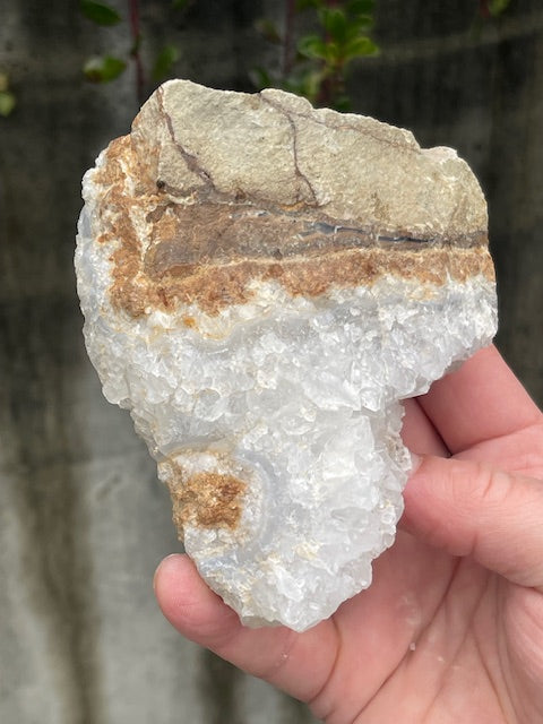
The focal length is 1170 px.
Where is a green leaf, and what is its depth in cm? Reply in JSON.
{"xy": [103, 68], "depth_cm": 39.2}
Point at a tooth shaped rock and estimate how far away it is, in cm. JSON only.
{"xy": [279, 325], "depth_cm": 30.3}
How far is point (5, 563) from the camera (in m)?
0.464
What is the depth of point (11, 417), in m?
0.444
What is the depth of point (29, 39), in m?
0.399
